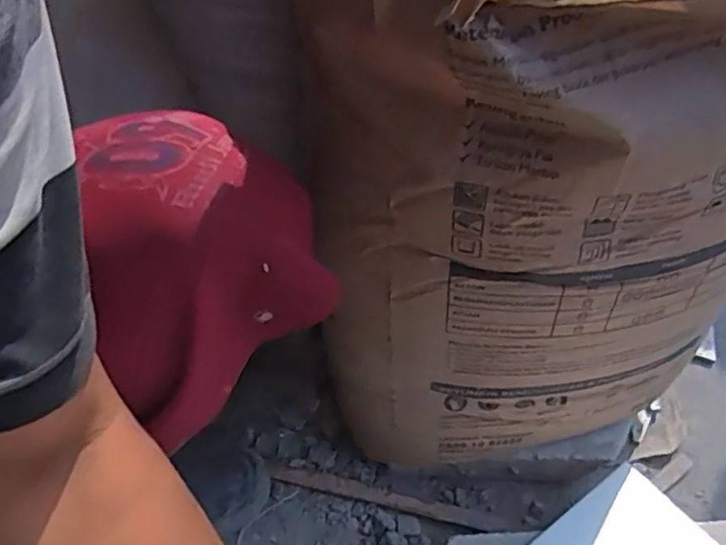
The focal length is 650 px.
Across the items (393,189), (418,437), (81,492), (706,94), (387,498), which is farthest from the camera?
(387,498)

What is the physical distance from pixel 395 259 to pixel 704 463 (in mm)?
472

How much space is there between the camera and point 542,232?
1.211 ft

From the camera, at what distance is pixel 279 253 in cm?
31.6

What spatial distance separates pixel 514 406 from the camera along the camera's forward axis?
52.7cm

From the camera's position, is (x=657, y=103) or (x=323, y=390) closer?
(x=657, y=103)

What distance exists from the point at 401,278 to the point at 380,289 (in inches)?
0.92

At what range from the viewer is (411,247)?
0.415 m

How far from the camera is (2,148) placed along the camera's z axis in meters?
0.185

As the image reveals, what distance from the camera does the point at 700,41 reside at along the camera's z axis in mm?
311

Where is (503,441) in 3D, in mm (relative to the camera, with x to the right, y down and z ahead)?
(127, 152, 575)

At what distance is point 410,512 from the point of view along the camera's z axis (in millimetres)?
651

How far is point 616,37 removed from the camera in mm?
302

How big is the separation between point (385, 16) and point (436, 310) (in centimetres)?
20.6

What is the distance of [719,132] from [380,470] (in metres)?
0.483

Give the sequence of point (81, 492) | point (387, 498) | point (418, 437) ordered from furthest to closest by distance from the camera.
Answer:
point (387, 498)
point (418, 437)
point (81, 492)

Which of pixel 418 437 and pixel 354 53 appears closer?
pixel 354 53

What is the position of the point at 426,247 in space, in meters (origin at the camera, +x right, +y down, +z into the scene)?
(0.040, -0.016, 0.408)

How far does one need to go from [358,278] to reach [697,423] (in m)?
0.469

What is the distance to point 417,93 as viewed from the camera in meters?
0.339

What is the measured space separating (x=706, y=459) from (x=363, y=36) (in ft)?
1.960

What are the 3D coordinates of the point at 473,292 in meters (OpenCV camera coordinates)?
(0.073, 0.013, 0.425)

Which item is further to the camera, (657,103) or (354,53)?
(354,53)
